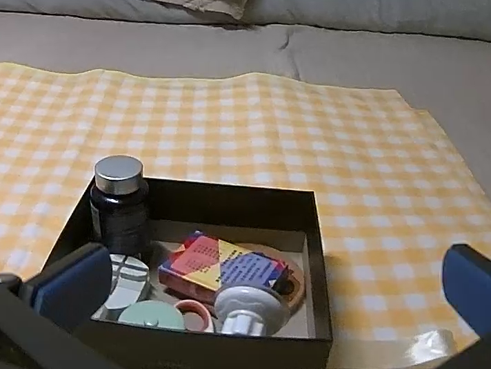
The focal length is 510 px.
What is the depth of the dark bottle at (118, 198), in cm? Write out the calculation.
Physical size ~ 8.3 cm
Endpoints: (116, 155), (121, 254)
Size in pixels = sqrt((121 - 116)**2 + (254 - 155)**2) = 99 px
Depth = focal length * physical size / size in pixels = 510 * 8.3 / 99 = 42.8 cm
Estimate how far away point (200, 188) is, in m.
0.428
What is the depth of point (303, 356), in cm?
27.4
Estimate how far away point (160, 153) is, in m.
0.606
